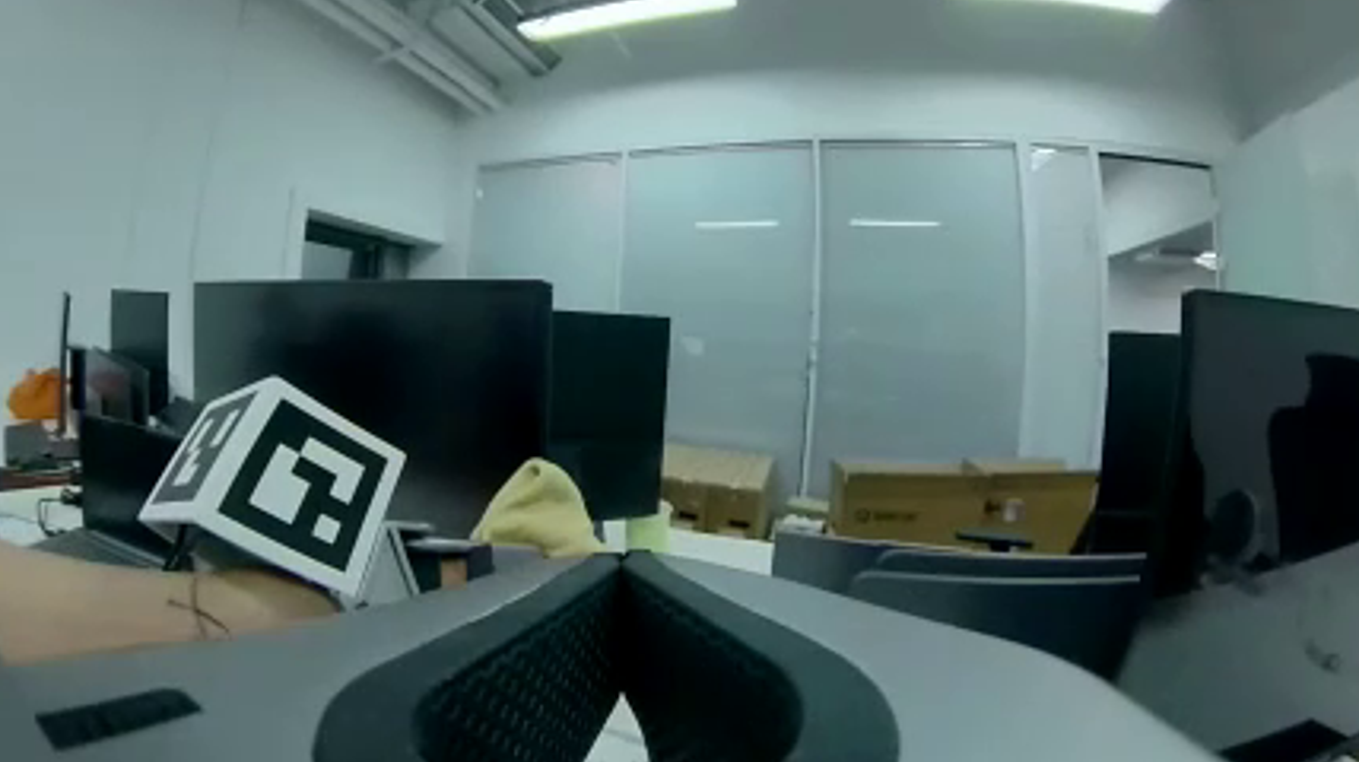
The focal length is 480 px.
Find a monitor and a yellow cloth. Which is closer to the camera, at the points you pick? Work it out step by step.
Monitor: pixel (604, 427), depth ≈ 82.8 cm
Yellow cloth: pixel (541, 512), depth ≈ 29.2 cm
Depths: 29.2 < 82.8
Closer: yellow cloth
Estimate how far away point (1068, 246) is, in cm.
214.4
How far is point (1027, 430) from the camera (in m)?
2.179
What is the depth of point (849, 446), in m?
2.500
